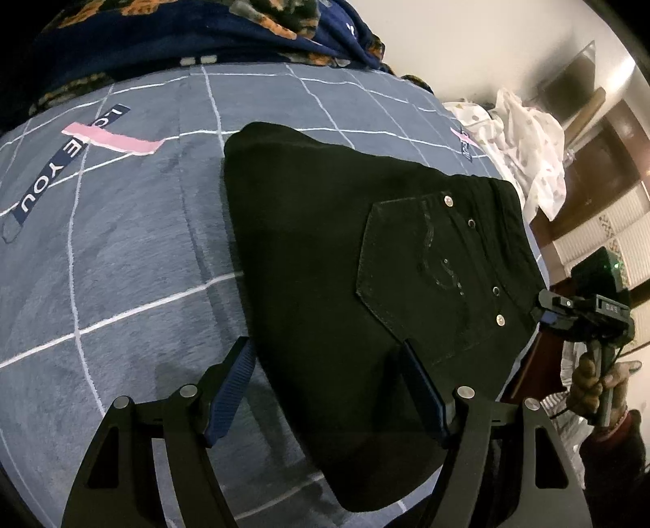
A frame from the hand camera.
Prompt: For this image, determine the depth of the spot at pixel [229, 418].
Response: Its depth is about 7.3 centimeters.

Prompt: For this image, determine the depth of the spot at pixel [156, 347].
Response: Its depth is about 10.3 centimeters.

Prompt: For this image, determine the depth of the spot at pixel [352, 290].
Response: Its depth is about 12.6 centimeters.

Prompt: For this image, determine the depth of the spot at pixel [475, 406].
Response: Its depth is about 6.3 centimeters.

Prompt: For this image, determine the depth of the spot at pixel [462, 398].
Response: Its depth is about 6.7 centimeters.

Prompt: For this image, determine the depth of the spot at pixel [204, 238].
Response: Its depth is about 13.6 centimeters.

